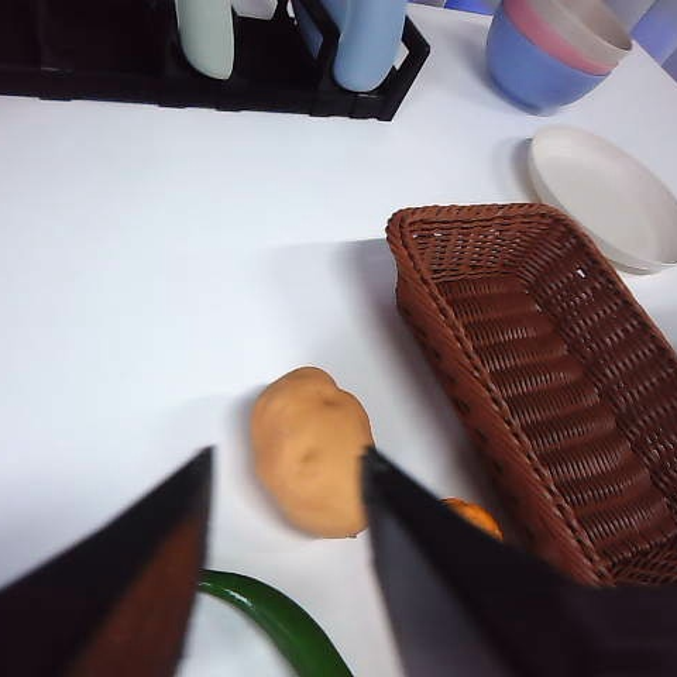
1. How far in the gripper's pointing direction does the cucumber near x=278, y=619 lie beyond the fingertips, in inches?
Around 5.0 in forward.
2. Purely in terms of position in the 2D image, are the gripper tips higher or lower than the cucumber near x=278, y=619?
The gripper tips are higher in the 2D image.
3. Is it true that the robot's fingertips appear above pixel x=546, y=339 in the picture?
No.
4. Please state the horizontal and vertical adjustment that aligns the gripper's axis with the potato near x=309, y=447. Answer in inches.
It's 0.4 in right and 3.5 in down in the gripper's frame.
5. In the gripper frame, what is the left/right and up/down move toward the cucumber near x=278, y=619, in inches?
It's 0.2 in left and 6.4 in down.
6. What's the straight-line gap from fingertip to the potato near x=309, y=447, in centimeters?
The potato near x=309, y=447 is 18.5 cm away.
